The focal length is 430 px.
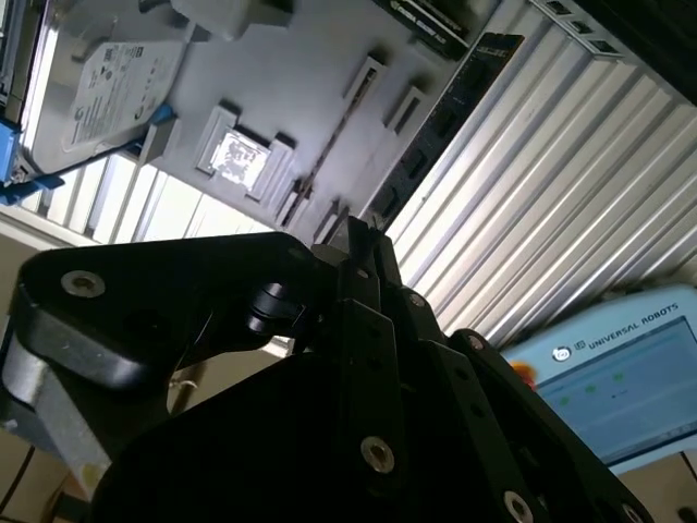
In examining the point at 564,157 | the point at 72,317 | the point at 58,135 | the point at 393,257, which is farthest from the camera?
the point at 564,157

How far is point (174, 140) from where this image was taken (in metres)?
0.331

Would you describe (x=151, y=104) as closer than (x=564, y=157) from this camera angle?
Yes

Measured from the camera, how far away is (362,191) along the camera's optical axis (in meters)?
0.351

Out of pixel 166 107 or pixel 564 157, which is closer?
pixel 166 107

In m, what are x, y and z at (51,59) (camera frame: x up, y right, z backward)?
(0.084, -0.123, -0.177)

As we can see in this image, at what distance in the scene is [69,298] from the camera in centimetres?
6.8

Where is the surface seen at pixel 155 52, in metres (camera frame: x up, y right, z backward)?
(0.125, -0.116, -0.256)

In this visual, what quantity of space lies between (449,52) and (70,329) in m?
0.239

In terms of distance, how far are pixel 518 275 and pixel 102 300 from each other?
0.381 metres

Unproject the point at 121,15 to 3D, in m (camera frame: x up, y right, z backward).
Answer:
(0.118, -0.109, -0.205)

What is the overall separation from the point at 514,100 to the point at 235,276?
0.302 meters

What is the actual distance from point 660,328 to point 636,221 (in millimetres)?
100

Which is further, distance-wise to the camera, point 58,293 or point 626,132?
point 626,132

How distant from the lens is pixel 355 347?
0.272 feet

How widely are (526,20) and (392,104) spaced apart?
107 millimetres

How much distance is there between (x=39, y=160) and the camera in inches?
8.11

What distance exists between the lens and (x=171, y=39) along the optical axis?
26.7 centimetres

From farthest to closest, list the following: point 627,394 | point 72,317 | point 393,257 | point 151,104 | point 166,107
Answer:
point 627,394 > point 166,107 > point 151,104 > point 393,257 > point 72,317

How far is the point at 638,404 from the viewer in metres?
0.430

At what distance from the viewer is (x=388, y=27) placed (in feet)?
0.965

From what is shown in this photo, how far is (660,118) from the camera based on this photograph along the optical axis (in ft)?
1.075

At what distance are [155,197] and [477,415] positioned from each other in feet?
1.149
